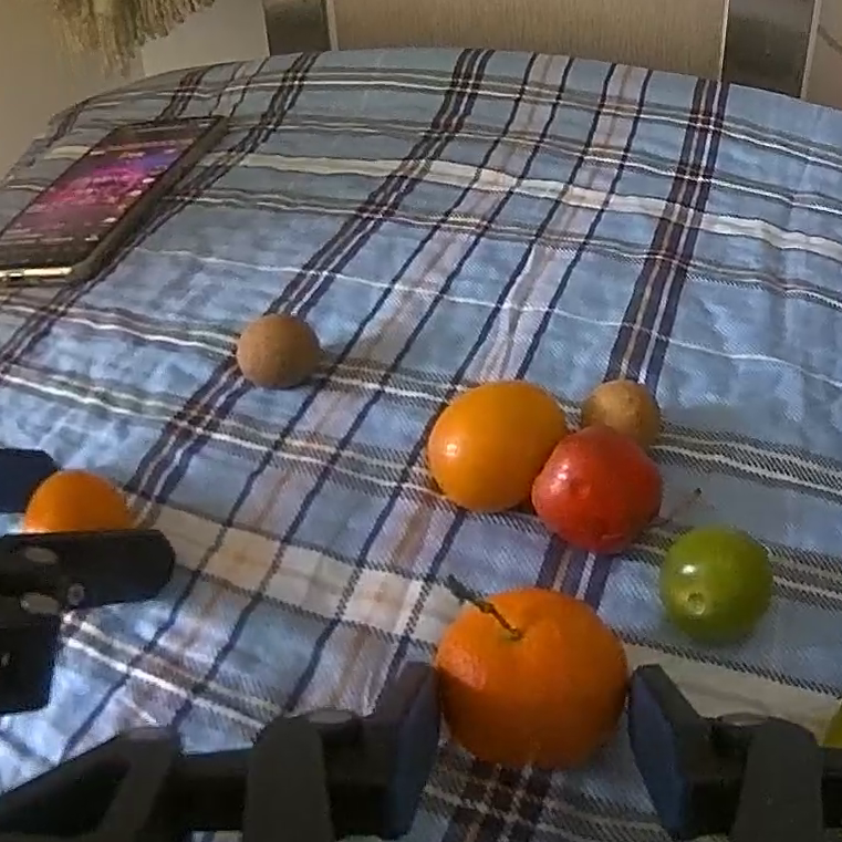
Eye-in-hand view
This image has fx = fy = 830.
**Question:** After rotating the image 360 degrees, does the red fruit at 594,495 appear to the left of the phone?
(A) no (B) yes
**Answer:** A

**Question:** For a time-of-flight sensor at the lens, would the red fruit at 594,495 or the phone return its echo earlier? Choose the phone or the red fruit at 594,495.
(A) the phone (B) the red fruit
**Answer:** B

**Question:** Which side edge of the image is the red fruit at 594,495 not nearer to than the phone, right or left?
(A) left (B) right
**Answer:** A

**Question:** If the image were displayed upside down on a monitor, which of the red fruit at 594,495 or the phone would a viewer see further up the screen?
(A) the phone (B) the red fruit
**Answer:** B

